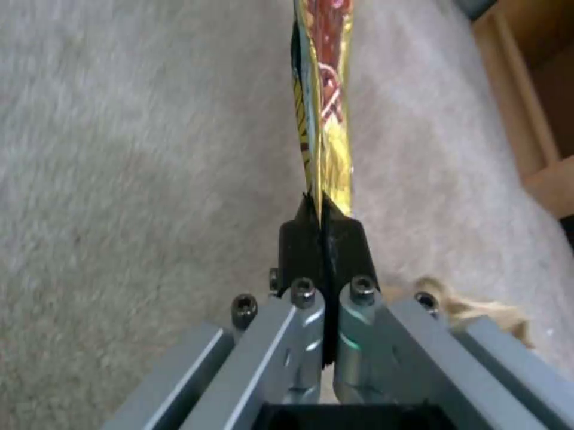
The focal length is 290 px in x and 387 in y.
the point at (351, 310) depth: 0.090 meters
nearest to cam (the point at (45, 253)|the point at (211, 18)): The point at (45, 253)
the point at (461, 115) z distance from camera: 0.540 meters
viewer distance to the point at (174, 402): 0.063 meters
